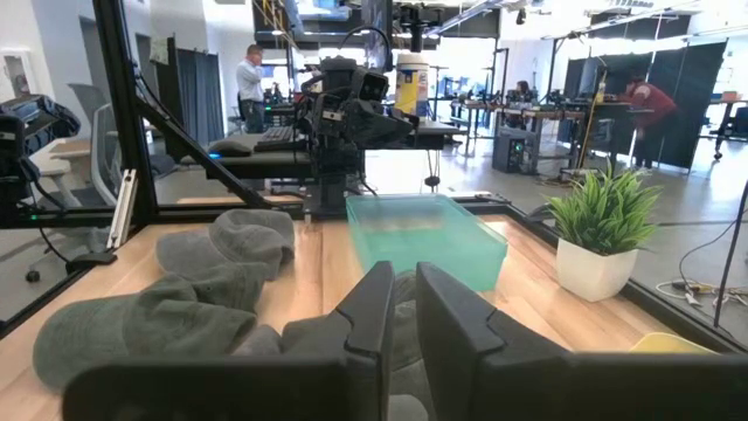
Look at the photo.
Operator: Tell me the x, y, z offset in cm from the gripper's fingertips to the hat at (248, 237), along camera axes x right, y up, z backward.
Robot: (-17.1, -1.4, -38.0)
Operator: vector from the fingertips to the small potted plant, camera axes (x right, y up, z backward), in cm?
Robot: (26.1, 1.7, -33.8)
